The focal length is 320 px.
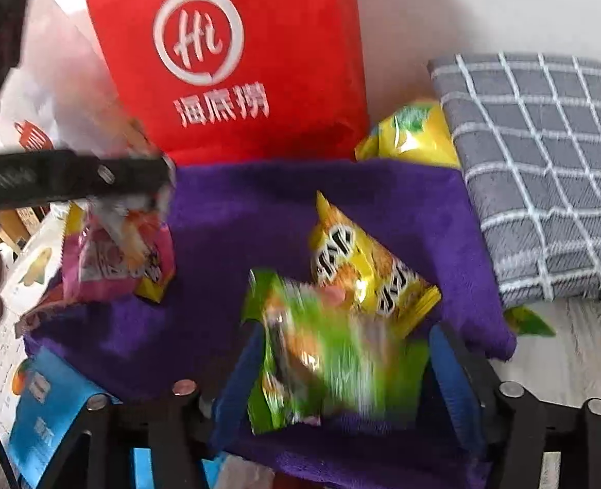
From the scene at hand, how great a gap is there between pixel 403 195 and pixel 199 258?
0.16 meters

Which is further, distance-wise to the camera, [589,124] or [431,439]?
[589,124]

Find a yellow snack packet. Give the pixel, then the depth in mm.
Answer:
[367, 269], 152 mm

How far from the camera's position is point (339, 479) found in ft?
0.32

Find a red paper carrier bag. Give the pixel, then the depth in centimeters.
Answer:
(238,28), 18.8 centimeters

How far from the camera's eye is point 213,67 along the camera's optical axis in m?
0.22

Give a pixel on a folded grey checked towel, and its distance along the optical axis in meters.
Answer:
(584, 172), 0.166 meters

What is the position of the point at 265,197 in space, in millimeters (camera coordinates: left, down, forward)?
(30, -40, 269)

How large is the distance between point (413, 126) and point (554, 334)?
7.39 inches

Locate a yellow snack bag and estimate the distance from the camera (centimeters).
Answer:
(408, 141), 23.0 centimeters

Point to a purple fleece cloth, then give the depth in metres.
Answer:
(249, 223), 0.259 metres

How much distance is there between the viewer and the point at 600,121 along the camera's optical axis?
6.77 inches

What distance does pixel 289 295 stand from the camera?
128 millimetres

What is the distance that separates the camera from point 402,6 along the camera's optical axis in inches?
9.00

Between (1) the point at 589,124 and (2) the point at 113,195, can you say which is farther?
(1) the point at 589,124

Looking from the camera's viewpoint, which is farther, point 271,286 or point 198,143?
point 198,143

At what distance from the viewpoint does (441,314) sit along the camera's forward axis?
16.1cm

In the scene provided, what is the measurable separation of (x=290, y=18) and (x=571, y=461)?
0.26 metres

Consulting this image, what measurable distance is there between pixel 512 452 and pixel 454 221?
15.7 centimetres

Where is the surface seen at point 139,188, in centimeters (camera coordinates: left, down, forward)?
(8.0, -2.7, 14.2)

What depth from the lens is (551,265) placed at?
0.14m

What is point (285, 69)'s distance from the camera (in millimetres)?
208
